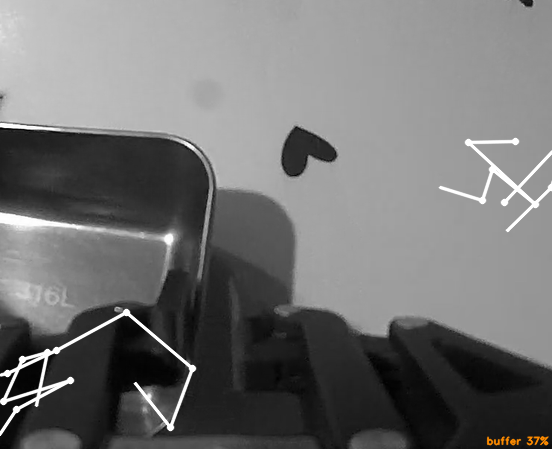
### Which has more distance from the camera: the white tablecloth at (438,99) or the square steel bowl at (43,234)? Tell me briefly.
The white tablecloth, I'd say.

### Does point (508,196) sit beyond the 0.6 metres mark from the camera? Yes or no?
No.

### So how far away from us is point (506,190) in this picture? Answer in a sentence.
The depth is 0.231 metres.

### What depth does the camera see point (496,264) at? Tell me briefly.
Somewhere near 0.218 metres.

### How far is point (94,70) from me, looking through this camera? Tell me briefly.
0.245 metres from the camera.

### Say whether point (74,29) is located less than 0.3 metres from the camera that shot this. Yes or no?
Yes.

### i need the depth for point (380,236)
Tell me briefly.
Roughly 0.220 metres.

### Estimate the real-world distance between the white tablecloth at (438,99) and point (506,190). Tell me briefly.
Somewhere around 0.054 metres.

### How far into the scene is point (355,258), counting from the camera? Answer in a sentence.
It's 0.216 metres away.

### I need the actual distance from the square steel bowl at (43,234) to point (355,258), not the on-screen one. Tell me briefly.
approx 0.118 metres

